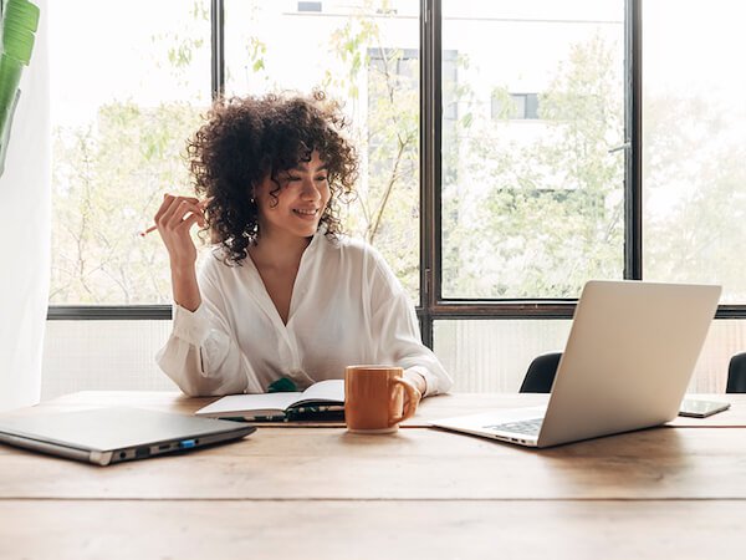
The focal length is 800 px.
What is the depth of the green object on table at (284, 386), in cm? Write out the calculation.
Edges: (267, 389), (298, 388)
Physical span ≈ 6.3 cm
Span in pixels = √((298 - 267)² + (389 - 388)²) = 31 px
Distance = focal length · physical span / span in pixels = 800 · 6.3 / 31 = 162.6 cm
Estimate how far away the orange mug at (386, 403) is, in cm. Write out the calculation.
Edges: (344, 399), (418, 399)
Physical span ≈ 11.3 cm
Span in pixels = 418 - 344 = 74 px
Distance = focal length · physical span / span in pixels = 800 · 11.3 / 74 = 122.2 cm
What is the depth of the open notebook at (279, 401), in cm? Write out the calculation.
Edges: (196, 414), (344, 394)
Physical span ≈ 25.4 cm
Span in pixels = √((344 - 196)² + (414 - 394)²) = 149 px
Distance = focal length · physical span / span in pixels = 800 · 25.4 / 149 = 136.4 cm
